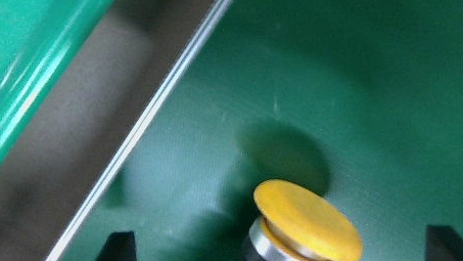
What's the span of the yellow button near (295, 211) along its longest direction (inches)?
approximately 1.5 inches
